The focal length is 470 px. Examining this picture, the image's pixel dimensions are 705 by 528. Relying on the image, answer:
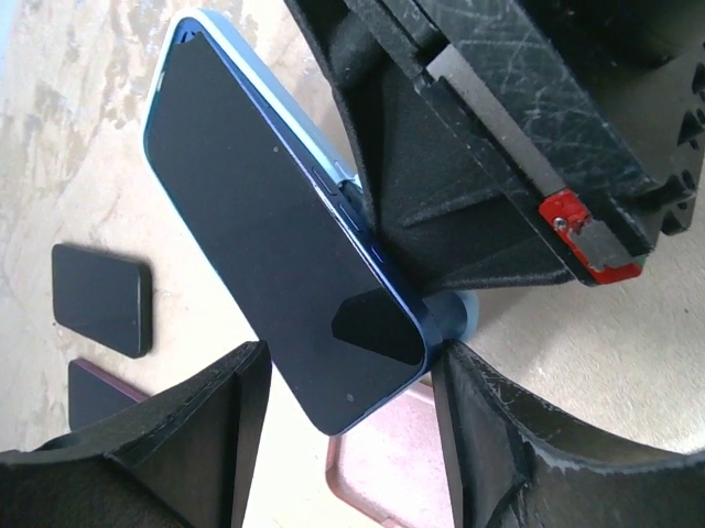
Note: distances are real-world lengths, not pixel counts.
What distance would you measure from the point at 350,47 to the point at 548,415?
0.255 ft

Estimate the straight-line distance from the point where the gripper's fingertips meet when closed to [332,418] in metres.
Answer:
0.031

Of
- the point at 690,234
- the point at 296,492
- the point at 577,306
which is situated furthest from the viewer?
the point at 296,492

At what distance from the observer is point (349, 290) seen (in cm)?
14.2

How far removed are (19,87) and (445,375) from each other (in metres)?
0.497

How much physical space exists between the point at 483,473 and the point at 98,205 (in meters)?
0.376

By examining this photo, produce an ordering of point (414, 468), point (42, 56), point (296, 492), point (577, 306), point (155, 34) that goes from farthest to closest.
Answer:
point (42, 56), point (155, 34), point (296, 492), point (414, 468), point (577, 306)

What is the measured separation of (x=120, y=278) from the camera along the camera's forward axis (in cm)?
35.2

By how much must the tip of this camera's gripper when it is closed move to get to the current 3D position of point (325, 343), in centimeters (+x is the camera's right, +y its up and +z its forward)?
(-0.9, 0.0, 0.7)

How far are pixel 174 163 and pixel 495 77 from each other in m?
0.156

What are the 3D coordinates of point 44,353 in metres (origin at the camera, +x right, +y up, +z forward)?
(-0.295, -0.086, 0.467)

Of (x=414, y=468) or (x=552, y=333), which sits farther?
(x=414, y=468)

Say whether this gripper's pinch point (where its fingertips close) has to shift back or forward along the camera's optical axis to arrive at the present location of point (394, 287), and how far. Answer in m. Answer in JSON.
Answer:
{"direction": "back", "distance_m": 0.018}

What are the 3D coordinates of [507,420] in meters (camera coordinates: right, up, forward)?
(0.027, -0.027, 0.080)

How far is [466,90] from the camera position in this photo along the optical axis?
71mm

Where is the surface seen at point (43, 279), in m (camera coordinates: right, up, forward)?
(-0.286, -0.015, 0.452)

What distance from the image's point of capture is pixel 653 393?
0.160 meters

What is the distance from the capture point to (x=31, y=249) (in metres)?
0.464

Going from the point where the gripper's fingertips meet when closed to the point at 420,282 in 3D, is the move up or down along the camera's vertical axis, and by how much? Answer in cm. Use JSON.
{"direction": "up", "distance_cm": 2.1}

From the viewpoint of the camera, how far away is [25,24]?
42.8 cm

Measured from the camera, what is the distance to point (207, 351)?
0.312 meters

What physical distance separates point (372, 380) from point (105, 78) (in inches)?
13.10

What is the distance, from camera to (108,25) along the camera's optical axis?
349mm

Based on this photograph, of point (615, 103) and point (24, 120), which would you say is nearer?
point (615, 103)

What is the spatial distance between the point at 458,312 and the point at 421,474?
0.367 ft

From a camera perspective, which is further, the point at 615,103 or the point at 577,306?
the point at 577,306

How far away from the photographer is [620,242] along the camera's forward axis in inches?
2.71
